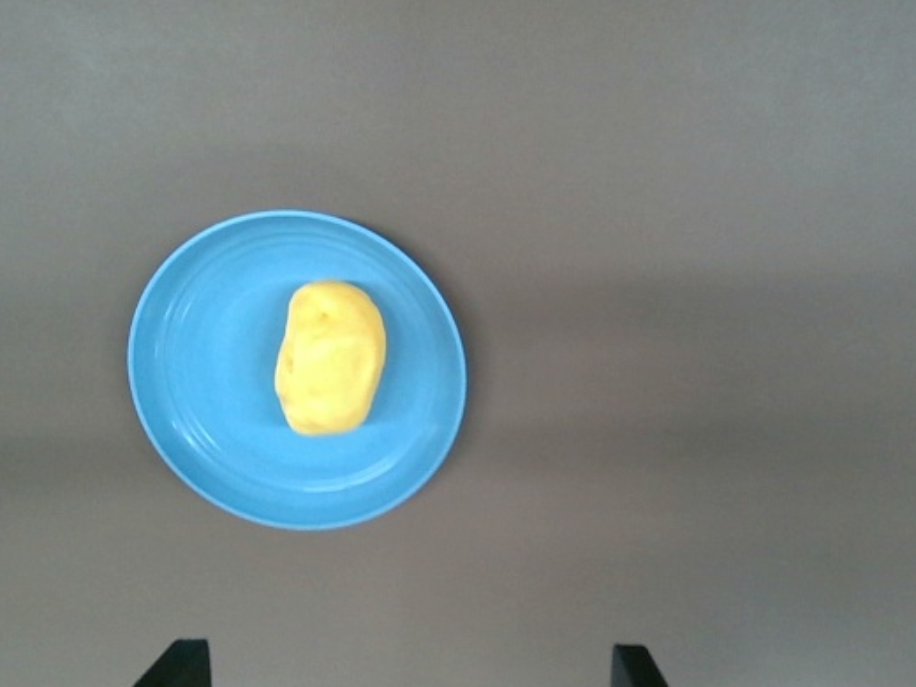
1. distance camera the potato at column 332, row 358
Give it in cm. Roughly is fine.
37
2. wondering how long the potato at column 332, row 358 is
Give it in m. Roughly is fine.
0.09
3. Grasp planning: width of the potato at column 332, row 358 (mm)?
57
